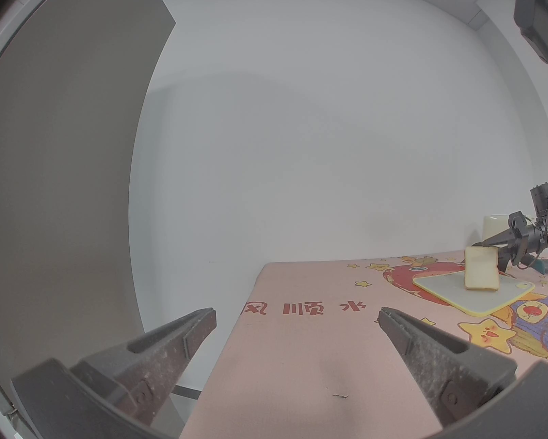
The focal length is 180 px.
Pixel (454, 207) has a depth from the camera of 55.4 cm.
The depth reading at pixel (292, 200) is 60.6 cm.
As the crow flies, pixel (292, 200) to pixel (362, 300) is 40.3 cm.
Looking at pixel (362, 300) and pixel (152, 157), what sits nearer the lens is pixel (362, 300).
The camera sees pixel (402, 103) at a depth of 57.4 cm.
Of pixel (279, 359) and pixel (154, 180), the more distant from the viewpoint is pixel (154, 180).
